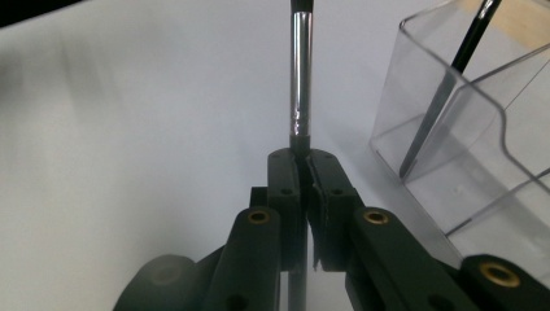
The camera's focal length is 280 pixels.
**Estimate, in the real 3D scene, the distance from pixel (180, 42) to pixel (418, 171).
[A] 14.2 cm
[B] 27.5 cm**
B

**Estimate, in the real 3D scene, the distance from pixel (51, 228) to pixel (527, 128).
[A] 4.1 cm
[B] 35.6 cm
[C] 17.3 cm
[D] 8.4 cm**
B

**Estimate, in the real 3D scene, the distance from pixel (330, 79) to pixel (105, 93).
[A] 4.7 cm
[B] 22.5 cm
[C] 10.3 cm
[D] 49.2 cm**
B

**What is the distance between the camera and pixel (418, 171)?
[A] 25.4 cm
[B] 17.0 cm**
B

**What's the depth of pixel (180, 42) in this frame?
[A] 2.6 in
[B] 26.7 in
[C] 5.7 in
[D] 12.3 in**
D

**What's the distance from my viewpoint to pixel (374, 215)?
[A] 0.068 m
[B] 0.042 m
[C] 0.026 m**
A

